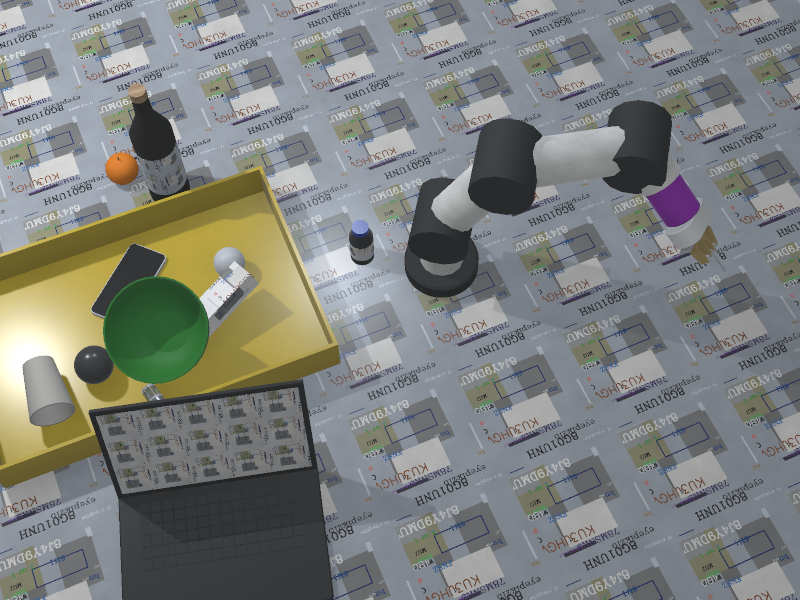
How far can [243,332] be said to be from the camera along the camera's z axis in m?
2.053

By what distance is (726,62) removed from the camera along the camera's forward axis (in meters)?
2.333

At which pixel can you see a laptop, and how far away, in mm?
(218,496), 1899 mm

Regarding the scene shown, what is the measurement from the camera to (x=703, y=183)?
219.5cm

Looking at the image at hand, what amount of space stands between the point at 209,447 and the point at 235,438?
45mm

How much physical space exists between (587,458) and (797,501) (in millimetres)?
348

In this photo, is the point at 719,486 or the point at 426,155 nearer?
the point at 719,486

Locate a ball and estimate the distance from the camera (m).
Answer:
(93, 364), 1.957 m

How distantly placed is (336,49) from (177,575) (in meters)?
1.110

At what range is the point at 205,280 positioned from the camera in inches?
82.84

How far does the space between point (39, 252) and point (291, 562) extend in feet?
2.413

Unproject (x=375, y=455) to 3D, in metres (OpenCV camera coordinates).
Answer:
(-0.041, 0.262, 1.943)

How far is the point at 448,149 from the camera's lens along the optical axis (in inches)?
88.18

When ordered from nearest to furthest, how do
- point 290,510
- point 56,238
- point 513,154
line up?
point 513,154, point 290,510, point 56,238

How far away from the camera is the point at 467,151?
2237 mm

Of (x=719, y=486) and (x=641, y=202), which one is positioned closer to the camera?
(x=719, y=486)

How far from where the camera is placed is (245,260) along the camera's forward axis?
2.123 m

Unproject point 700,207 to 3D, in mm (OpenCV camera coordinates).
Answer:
(495, -152, 1897)

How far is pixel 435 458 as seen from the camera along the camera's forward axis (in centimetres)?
194.0
